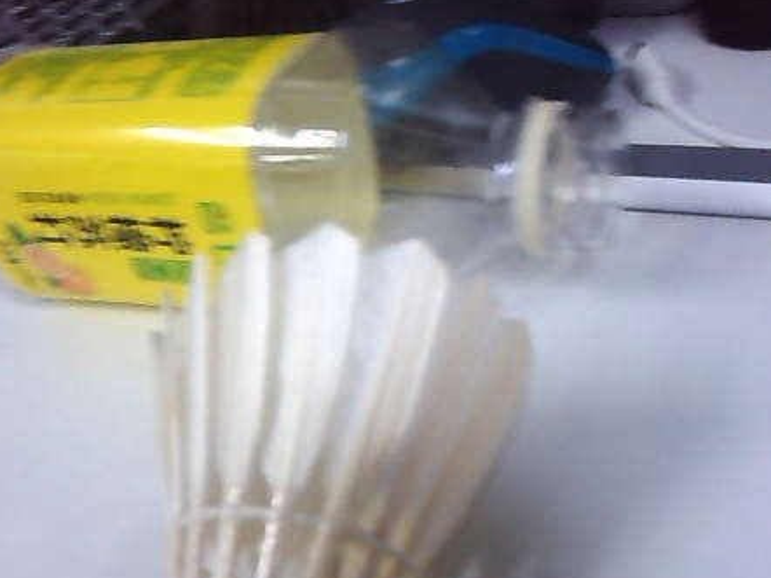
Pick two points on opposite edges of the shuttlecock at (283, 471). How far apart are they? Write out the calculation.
Physical size ≈ 4.2 cm
Opposite edges: (164, 452), (469, 501)
Apparent size = √((469 - 164)² + (501 - 452)²) = 309 px
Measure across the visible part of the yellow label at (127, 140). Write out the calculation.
Physical size ≈ 6.0 cm
Opposite edges: (122, 46), (137, 302)
Apparent size = √((137 - 122)² + (302 - 46)²) = 256 px
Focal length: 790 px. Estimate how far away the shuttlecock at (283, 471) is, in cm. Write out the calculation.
Depth = focal length × physical size / apparent size = 790 × 4.2 / 309 = 10.7 cm
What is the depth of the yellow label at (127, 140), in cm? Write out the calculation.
Depth = focal length × physical size / apparent size = 790 × 6.0 / 256 = 18.5 cm
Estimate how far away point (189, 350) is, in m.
0.110
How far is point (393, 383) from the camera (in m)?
0.104
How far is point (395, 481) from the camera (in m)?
0.103
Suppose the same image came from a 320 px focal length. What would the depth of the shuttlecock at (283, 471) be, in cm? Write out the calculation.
Depth = focal length × physical size / apparent size = 320 × 4.2 / 309 = 4.3 cm
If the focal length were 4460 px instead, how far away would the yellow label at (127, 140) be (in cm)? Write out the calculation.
Depth = focal length × physical size / apparent size = 4460 × 6.0 / 256 = 104.5 cm
